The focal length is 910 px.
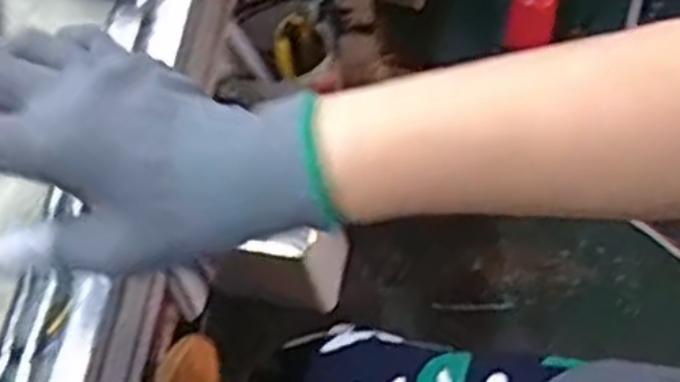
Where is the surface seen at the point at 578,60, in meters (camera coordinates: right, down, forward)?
(0.092, -0.050, 0.349)

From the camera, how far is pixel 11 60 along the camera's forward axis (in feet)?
1.163

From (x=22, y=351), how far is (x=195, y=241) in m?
0.125

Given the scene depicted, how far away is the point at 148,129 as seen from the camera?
1.085ft

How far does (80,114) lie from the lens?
324 mm

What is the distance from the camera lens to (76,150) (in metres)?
0.320

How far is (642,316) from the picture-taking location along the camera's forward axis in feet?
3.775

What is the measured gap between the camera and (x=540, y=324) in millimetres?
1167

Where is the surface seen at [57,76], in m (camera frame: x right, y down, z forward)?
(-0.107, -0.043, 0.347)

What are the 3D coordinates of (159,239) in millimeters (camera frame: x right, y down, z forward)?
(-67, 18, 338)

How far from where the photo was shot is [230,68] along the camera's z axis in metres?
0.922

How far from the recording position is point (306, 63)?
3.177ft

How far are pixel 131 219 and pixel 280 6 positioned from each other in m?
0.638

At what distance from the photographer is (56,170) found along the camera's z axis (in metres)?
0.326

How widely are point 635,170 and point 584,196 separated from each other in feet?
0.073
